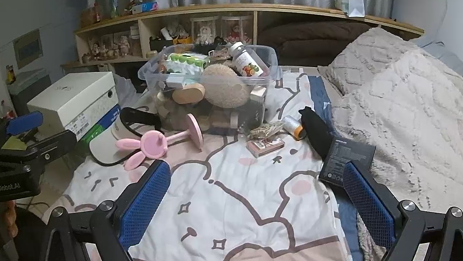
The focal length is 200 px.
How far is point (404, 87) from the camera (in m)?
0.467
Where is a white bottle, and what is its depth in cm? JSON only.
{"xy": [247, 62], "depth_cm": 51.0}
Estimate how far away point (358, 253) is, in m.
0.259
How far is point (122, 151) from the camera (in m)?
0.445
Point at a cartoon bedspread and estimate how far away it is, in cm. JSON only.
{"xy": [242, 230], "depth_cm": 32.8}
